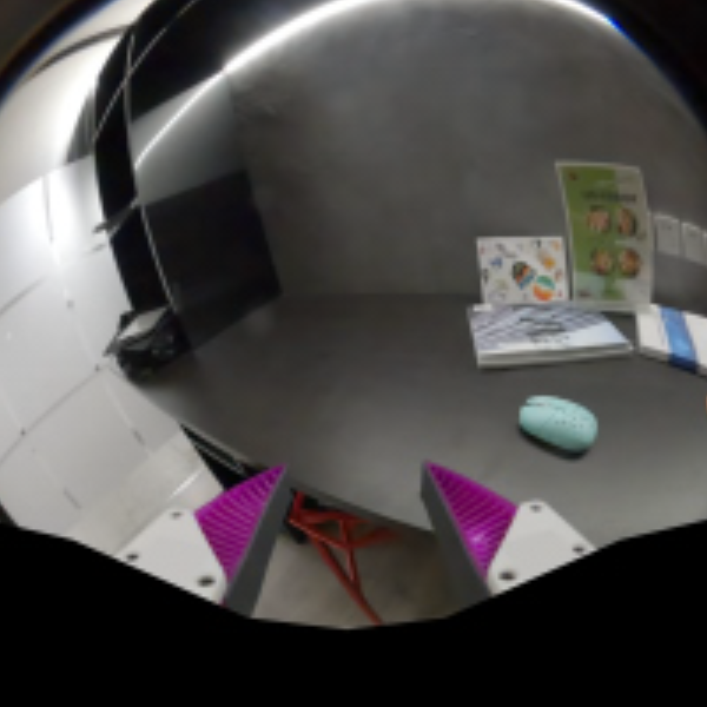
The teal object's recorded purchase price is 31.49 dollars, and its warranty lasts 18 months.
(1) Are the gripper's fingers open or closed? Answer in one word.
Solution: Open
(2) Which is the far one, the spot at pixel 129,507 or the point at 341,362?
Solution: the spot at pixel 129,507
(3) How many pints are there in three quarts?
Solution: Six pints
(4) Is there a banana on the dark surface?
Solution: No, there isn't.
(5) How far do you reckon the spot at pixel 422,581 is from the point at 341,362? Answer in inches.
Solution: approximately 39.1 in
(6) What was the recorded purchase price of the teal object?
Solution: The recorded purchase price was 31.49 dollars.
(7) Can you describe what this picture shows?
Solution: A gripper with two purple ridged fingers faces a dark grey surface holding a light teal computer mouse, a booklet and some printed cards against a grey wall.
